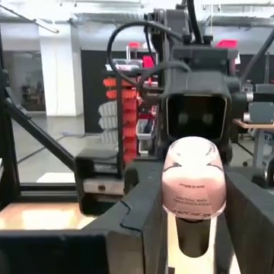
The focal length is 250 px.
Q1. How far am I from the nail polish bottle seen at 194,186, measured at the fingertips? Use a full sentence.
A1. Measured from the fingertips, the nail polish bottle seen at 194,186 is 0.8 in away.

